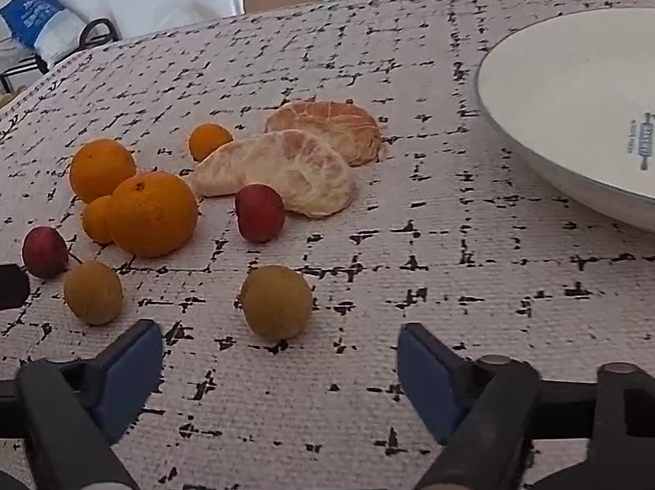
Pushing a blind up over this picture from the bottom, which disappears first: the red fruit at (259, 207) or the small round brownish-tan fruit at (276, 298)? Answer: the small round brownish-tan fruit
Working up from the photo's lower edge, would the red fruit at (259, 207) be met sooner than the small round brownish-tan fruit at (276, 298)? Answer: no
